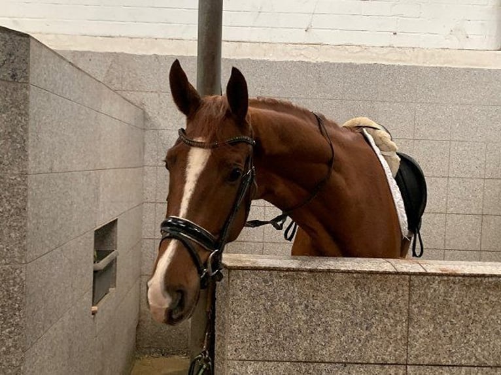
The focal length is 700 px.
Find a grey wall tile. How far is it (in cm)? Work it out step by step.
Location: (315, 316)
Endpoints: (226, 315), (405, 319)
Apparent span = sqrt((405 - 226)^2 + (319 - 315)^2) = 179 px
True span: about 60.0 cm
Distance from the camera = focal length * true span / apparent span = 700 * 60.0 / 179 = 234.6 cm
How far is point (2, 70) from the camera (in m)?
2.352
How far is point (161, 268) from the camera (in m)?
2.126
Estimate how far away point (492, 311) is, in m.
2.367
